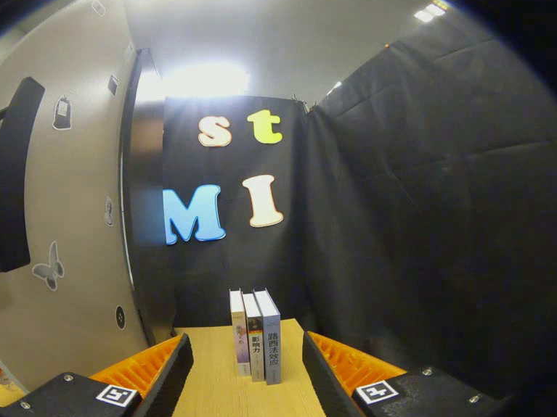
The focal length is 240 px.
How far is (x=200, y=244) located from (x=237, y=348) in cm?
65.8

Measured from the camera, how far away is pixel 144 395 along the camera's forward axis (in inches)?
2.13

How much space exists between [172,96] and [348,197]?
1.196 metres

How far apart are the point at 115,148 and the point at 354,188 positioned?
873 millimetres

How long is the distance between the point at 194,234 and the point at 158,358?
3.238 feet

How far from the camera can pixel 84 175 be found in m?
0.224

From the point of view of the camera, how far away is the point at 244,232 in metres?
1.079

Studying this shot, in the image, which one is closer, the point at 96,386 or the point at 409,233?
the point at 96,386

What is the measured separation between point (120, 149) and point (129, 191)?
97 mm

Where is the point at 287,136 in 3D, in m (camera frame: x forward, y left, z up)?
(1.313, -0.061, 0.478)

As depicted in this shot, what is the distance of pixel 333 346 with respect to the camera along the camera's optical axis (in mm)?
114

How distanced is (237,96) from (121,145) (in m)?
1.199

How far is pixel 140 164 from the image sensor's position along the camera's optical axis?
424mm

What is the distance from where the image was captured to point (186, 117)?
1.169 metres

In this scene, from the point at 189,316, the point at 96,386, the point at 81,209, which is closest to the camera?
the point at 96,386

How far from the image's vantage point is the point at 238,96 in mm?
1328

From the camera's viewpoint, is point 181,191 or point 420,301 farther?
point 181,191

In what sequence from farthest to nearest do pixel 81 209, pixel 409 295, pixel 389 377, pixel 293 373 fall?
1. pixel 409 295
2. pixel 293 373
3. pixel 81 209
4. pixel 389 377

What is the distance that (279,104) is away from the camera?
1.393 m

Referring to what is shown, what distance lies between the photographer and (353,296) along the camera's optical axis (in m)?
0.844

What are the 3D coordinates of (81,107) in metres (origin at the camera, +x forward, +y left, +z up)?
(0.193, 0.241, 0.162)

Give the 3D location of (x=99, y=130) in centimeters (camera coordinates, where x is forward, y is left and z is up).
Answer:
(25.7, 26.0, 14.7)

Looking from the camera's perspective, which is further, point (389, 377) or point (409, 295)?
point (409, 295)
